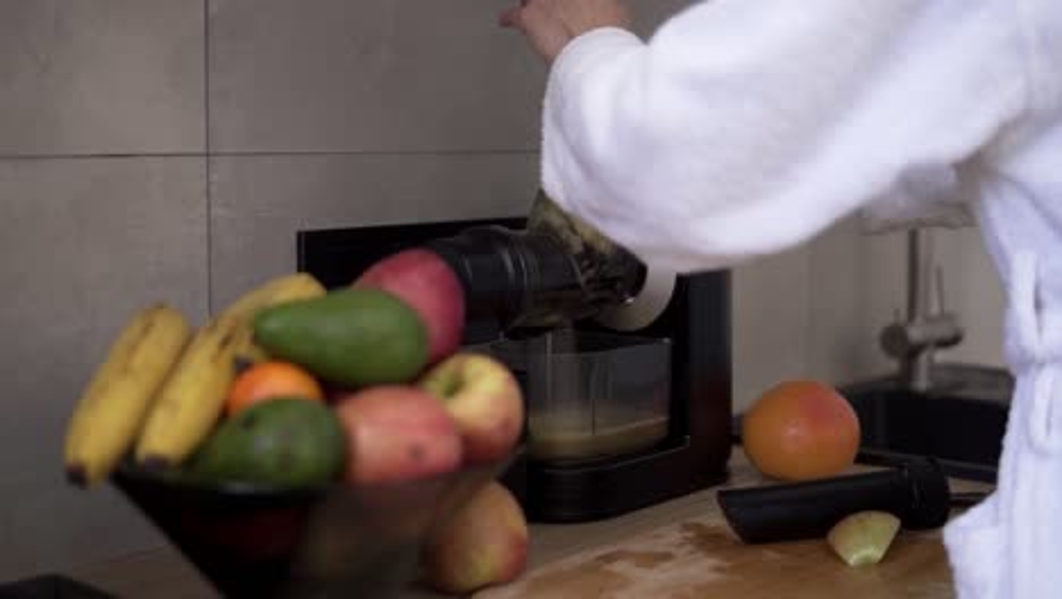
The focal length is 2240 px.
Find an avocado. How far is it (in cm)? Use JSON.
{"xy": [348, 336], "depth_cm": 140.5}
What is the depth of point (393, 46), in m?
2.006
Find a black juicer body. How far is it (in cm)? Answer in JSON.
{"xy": [489, 323], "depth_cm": 186.9}
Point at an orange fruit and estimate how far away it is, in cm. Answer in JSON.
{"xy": [802, 432], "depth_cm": 206.7}
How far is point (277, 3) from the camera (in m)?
1.901
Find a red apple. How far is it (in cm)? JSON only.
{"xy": [398, 434], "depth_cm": 137.1}
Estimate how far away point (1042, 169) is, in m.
1.558
